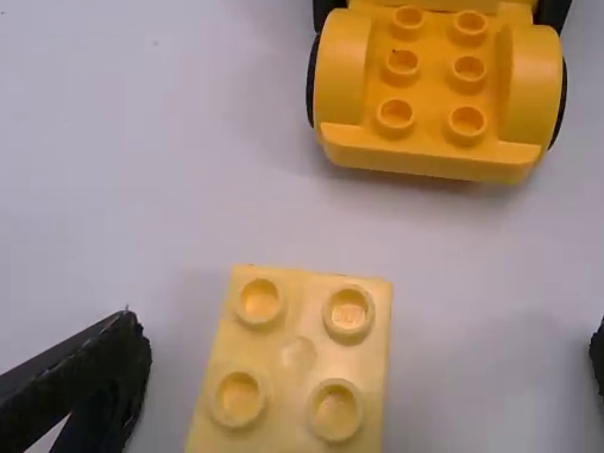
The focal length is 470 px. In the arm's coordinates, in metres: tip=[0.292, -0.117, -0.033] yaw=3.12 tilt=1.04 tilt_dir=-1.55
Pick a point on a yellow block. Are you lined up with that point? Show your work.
Yellow block: at (296, 372)
Where the gripper would land if lowered vertically: (365, 340)
Gap right in the picture ~ -0.011 m
Gap up in the picture ~ -0.008 m
Picture right, in the arm's axes = (cos(yaw), sin(yaw)) = (cos(3.12), sin(3.12)) = (-1.000, 0.022)
Picture up, in the arm's axes = (-sin(yaw), cos(yaw)) = (-0.022, -1.000)
Move = gap right * picture right + gap up * picture up = -0.011 * (-1.000, 0.022) + (-0.008) * (-0.022, -1.000) = (0.011, 0.008) m
Goal = tip + move = (0.292, -0.117) + (0.011, 0.008) = (0.303, -0.109) m
Distance to move = sqrt(0.011**2 + 0.008**2) = 0.014 m
Lined up (within 0.02 m)? 0.014 < 0.02, so yes
